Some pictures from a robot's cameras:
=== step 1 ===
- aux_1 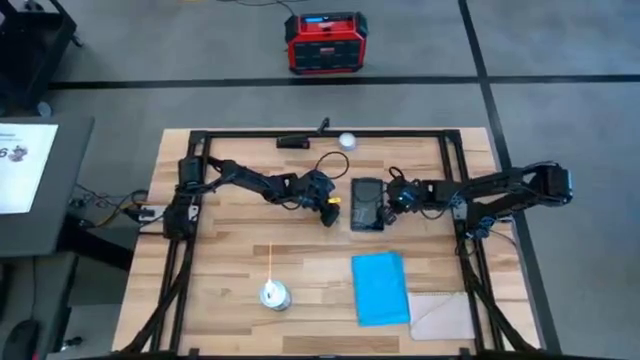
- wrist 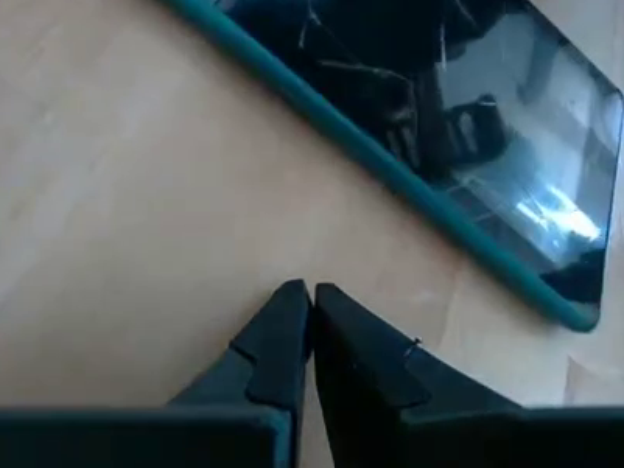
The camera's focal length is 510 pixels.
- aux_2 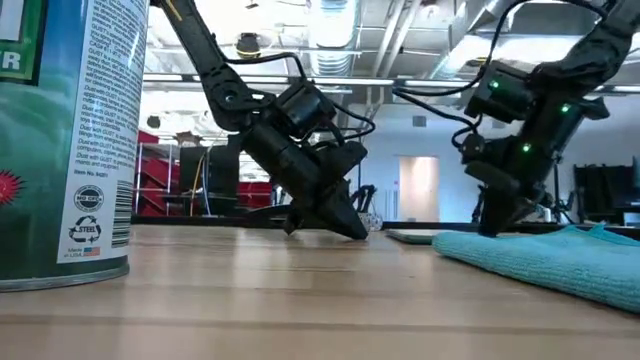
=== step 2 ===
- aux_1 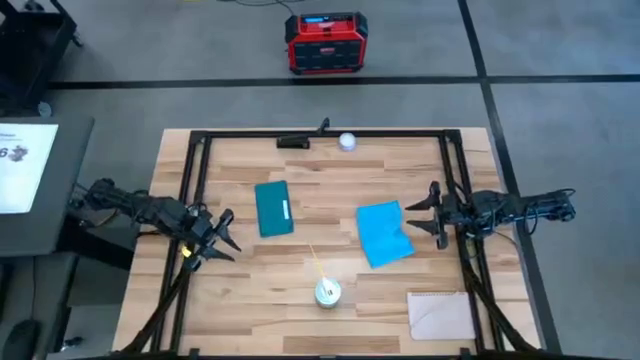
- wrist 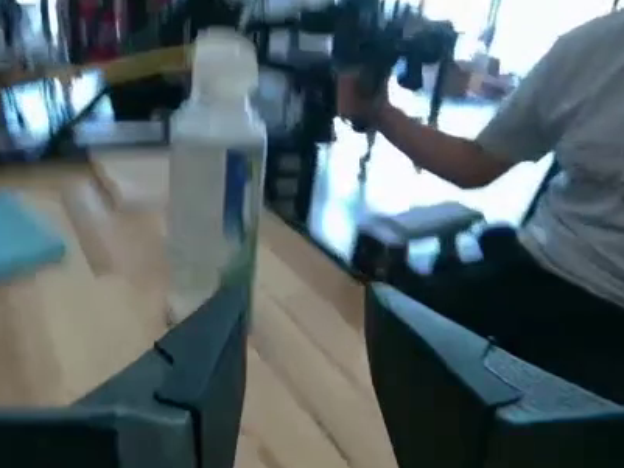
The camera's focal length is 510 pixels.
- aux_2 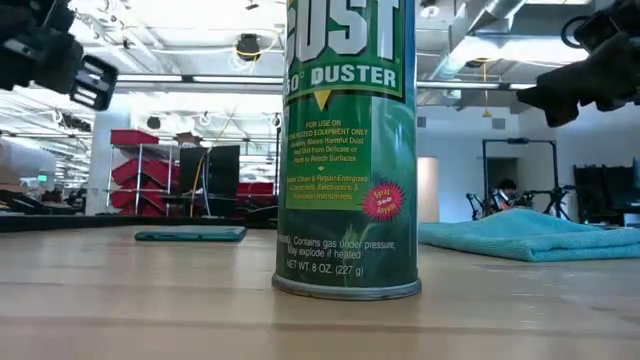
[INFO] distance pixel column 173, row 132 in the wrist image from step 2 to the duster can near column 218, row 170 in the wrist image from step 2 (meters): 0.041
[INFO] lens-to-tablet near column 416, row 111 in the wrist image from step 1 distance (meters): 0.139
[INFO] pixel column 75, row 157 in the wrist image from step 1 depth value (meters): 0.093
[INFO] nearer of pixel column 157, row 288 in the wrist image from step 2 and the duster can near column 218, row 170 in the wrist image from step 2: duster can near column 218, row 170 in the wrist image from step 2
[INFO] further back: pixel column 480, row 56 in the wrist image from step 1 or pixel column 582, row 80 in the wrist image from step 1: pixel column 582, row 80 in the wrist image from step 1
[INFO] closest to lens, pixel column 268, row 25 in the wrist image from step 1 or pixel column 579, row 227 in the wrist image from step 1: pixel column 268, row 25 in the wrist image from step 1
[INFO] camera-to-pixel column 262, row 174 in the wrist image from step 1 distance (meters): 0.113
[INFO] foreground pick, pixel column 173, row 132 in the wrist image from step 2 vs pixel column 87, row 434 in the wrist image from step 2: pixel column 87, row 434 in the wrist image from step 2
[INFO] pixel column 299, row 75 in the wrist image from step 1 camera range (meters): 0.121
